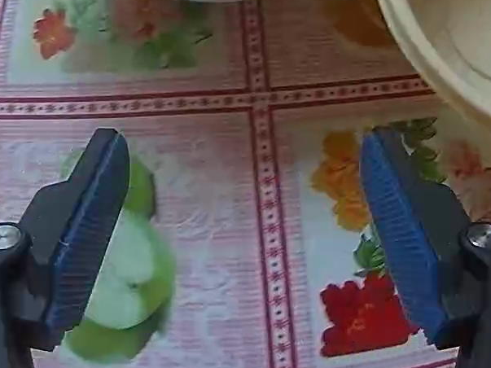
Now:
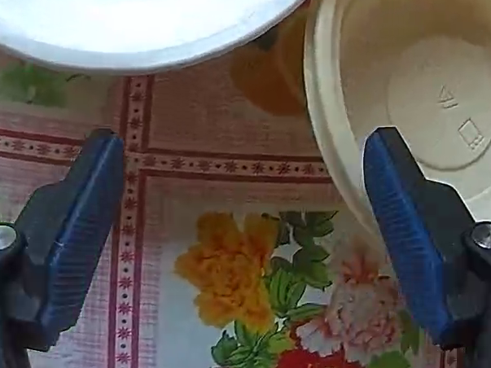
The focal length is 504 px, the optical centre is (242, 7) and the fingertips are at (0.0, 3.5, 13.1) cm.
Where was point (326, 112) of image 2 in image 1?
[412, 40]
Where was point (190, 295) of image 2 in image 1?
[328, 205]
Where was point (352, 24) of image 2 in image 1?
out of view
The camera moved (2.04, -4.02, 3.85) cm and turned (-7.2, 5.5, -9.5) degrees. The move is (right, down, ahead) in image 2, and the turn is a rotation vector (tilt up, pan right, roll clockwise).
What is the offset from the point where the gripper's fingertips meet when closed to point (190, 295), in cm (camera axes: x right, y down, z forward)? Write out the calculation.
In image 1: (328, 205)
Lens distortion: too large to triangulate
Depth ≈ 14.5 cm
Right of the camera ≈ -1.7 cm
Down from the camera ≈ 9.4 cm
From the fingertips = (right, down, depth) - fingertips = (-1.7, 9.4, 14.5) - (0.0, 3.5, 13.1) = (-1.7, 5.9, 1.4) cm
Would the fingertips close on that exact spot? no
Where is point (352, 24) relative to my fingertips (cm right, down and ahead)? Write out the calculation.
In image 1: out of view, so can't triangulate
Depth ≈ 17.9 cm
Right of the camera = (x - centre x) · depth / focal length = (352 - 242) · 17.9 / 504 = 3.9 cm
Down from the camera = (y - centre y) · depth / focal length = (24 - 7) · 17.9 / 504 = 0.6 cm
From the fingertips = (right, down, depth) - fingertips = (3.9, 0.6, 17.9) - (0.0, 3.5, 13.1) = (3.9, -2.9, 4.8) cm
Would the fingertips close on that exact spot? no
